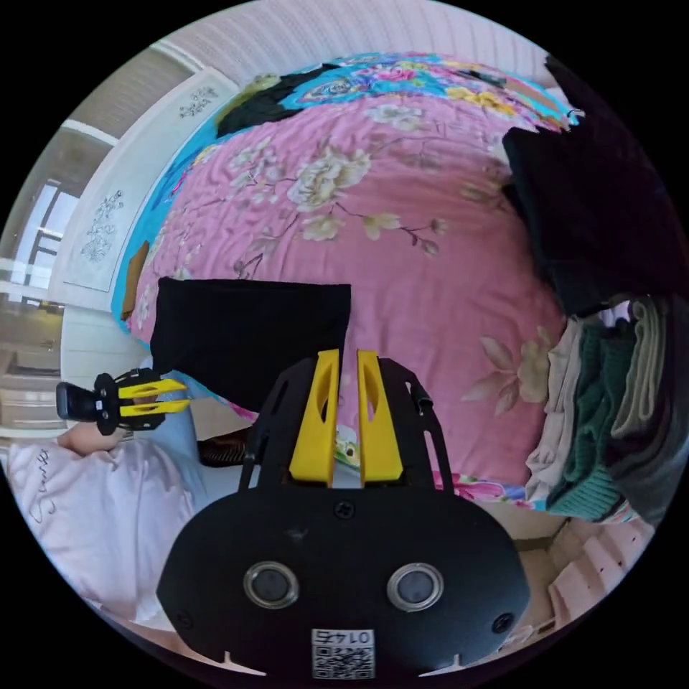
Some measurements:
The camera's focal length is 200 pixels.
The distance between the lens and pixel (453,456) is 18.6 centimetres.
